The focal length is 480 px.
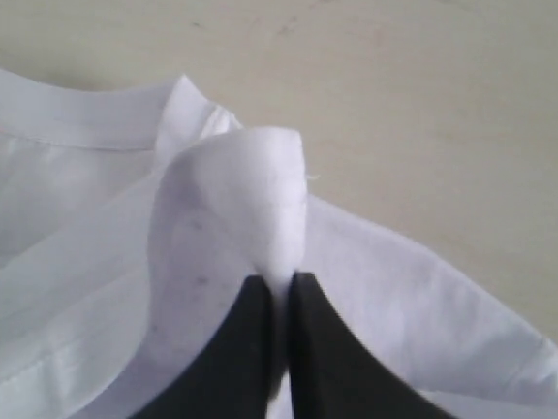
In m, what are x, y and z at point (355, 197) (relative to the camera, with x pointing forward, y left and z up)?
(0.189, -0.030, 0.005)

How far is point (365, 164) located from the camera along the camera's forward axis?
19.2 centimetres

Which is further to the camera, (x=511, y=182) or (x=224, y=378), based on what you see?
(x=511, y=182)

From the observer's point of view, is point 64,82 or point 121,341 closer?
point 121,341

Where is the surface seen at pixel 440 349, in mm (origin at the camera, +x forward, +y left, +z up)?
(167, -55, -48)

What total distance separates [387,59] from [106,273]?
14.4cm

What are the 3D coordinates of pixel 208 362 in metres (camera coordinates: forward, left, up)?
(0.081, 0.012, -0.025)

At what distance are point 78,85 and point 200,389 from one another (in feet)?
0.588

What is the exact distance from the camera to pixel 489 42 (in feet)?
0.662

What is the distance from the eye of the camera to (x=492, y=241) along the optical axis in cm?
18.1

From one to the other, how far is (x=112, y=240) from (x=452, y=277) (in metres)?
0.126

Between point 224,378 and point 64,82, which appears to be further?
point 64,82

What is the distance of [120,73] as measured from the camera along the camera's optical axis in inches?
8.34

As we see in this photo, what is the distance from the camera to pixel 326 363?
3.13 inches

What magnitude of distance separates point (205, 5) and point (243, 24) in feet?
0.070

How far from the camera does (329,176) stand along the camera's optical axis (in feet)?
0.631

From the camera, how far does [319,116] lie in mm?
199

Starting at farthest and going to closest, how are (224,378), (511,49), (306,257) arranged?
(511,49) → (306,257) → (224,378)

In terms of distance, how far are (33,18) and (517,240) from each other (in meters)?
0.232

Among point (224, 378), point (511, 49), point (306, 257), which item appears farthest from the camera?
point (511, 49)

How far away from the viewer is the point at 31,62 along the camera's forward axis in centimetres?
21.7

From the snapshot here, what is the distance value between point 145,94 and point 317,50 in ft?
0.252

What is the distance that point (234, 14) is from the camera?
21.6cm
